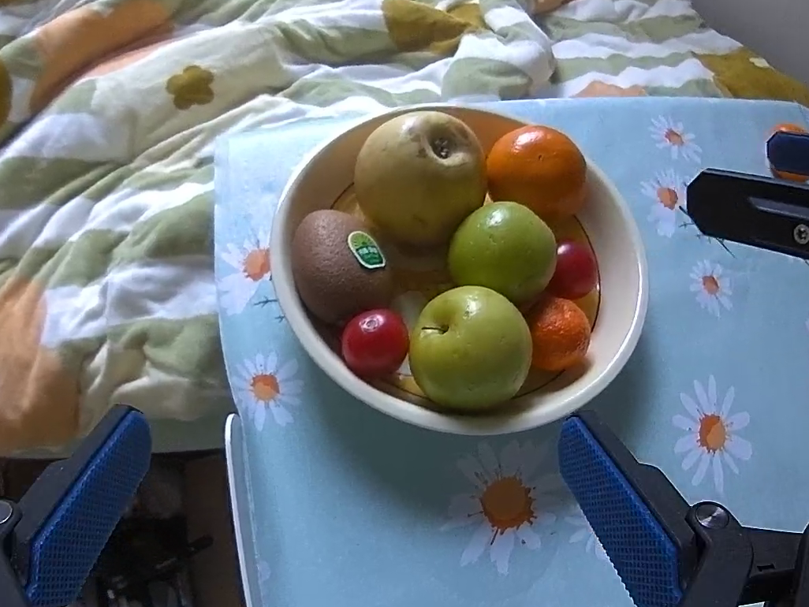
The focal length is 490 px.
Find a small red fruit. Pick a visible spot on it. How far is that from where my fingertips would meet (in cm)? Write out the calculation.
Where the fingertips would meet: pixel (355, 399), depth ~ 13.1 cm
Small red fruit: pixel (374, 339), depth ~ 20.3 cm
Ahead = object depth - fingertip depth = 20.3 - 13.1 = 7.2 cm
Right of the fingertips ~ 0.8 cm
Down from the fingertips ~ -0.7 cm
Straight-line distance = sqrt(ahead**2 + right**2 + down**2) = sqrt(7.2**2 + 0.8**2 + (-0.7)**2) = 7.3 cm
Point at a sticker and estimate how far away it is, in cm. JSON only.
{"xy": [366, 250], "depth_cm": 22.6}
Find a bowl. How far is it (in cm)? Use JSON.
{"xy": [322, 179], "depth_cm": 27.0}
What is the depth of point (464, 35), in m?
0.600
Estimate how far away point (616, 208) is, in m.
0.248
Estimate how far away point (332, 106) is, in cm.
57.6
